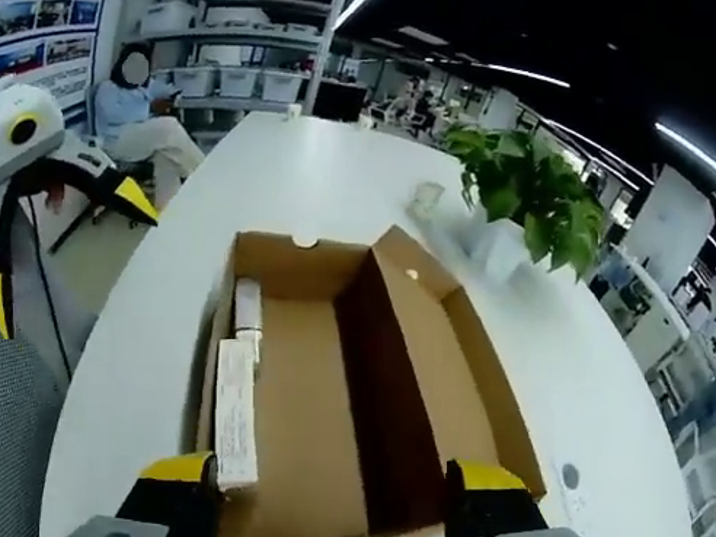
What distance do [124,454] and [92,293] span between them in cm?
146.9

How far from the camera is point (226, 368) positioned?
20.5cm

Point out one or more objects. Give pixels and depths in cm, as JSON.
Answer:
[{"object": "white table", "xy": [319, 176], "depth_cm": 73.6}, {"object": "white paper strip", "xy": [235, 402], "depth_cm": 18.6}, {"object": "potted plant", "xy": [530, 194], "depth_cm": 48.1}, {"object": "open brown cardboard shoe box", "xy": [333, 380], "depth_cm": 29.5}, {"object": "person", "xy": [137, 104], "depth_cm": 126.7}]

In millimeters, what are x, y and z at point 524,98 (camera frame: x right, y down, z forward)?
(3239, -3426, 4685)

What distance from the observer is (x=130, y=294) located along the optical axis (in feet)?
0.981

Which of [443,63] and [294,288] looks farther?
[443,63]

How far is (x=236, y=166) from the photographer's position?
673mm

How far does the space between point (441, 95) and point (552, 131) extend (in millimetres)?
2313

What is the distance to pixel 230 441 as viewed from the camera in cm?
16.2

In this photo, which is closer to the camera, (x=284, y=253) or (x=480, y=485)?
(x=480, y=485)

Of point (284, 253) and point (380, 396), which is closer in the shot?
point (380, 396)

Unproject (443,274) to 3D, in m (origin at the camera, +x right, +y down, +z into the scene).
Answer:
(0.116, 0.006, 0.410)

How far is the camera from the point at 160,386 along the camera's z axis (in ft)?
0.753

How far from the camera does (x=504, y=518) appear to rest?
0.056 metres

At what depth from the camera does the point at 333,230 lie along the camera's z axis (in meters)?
0.538

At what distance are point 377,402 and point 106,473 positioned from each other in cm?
25.4

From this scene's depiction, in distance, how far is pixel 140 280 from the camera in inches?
12.64

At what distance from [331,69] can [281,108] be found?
4.510m
